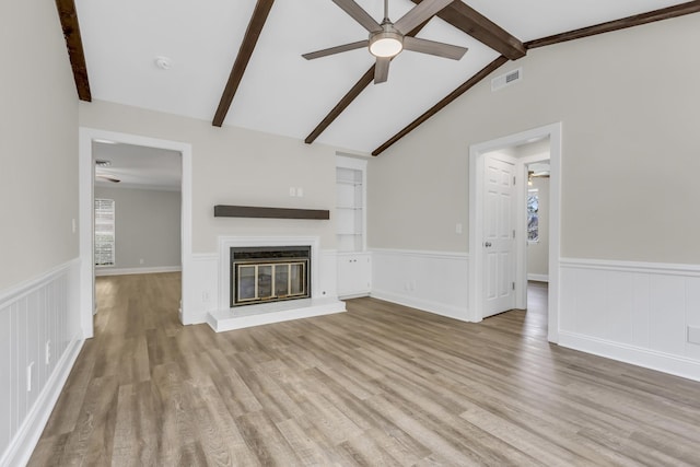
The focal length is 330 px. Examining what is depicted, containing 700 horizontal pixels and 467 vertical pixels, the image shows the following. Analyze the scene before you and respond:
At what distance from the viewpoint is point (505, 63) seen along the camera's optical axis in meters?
3.75

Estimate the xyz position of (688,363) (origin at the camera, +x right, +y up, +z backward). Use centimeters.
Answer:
(263, -101, -258)

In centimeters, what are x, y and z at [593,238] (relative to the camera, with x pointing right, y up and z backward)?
(226, -5, -308)

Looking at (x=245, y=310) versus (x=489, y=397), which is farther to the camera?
(x=245, y=310)

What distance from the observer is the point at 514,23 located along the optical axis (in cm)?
318

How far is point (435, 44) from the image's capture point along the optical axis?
8.20ft

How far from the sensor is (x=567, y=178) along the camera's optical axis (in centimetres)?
325

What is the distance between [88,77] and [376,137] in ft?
11.5

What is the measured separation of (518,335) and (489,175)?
2007 millimetres

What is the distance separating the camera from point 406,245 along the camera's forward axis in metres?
5.07

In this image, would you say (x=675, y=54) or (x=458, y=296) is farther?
(x=458, y=296)

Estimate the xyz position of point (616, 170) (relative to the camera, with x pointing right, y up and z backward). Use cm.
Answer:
(237, 56, -295)

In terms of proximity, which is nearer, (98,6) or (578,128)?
(98,6)

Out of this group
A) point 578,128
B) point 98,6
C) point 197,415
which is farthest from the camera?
point 578,128

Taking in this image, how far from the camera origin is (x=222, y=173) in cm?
423

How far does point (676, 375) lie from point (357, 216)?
14.3 ft

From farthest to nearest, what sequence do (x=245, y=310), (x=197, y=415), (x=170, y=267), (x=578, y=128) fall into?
(x=170, y=267) > (x=245, y=310) > (x=578, y=128) > (x=197, y=415)

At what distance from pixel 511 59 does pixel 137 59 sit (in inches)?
150

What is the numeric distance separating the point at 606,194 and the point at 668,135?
600 millimetres

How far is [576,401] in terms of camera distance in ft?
7.24

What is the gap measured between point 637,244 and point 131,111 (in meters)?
5.15

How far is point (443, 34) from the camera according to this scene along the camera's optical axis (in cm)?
330

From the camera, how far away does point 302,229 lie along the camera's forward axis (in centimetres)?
485
